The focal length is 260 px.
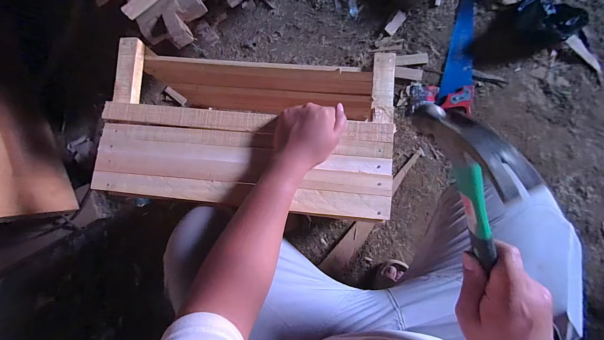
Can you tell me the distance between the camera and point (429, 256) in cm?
46.8

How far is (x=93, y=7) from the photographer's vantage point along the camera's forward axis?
2.847ft

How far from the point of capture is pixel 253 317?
0.342 meters

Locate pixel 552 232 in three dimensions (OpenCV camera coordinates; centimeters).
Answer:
(39.3, 9.8, 40.4)

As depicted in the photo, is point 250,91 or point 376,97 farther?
point 250,91

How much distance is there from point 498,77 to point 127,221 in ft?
4.062

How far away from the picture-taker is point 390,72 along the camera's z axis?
0.452 meters

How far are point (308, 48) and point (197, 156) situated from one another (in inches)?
21.67

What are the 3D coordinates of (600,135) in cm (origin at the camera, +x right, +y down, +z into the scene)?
(81.3, -9.3, 69.9)

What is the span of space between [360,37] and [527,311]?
79.1 centimetres

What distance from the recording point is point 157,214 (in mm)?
873

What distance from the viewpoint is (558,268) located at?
38.1cm

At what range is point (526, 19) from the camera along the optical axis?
2.374 ft

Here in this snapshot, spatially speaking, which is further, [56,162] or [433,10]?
[433,10]

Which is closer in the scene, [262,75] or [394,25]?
[262,75]

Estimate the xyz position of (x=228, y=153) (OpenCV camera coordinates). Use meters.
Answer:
(-0.130, -0.029, 0.452)

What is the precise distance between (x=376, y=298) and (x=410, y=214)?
391mm

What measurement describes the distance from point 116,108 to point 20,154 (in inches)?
15.55

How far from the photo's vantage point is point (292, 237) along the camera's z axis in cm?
79.1

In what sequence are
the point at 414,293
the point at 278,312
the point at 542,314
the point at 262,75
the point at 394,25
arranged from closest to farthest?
1. the point at 542,314
2. the point at 278,312
3. the point at 414,293
4. the point at 262,75
5. the point at 394,25

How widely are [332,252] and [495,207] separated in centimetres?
45.6

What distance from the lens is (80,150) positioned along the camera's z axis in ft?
2.724

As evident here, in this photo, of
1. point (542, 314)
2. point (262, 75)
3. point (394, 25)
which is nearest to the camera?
point (542, 314)
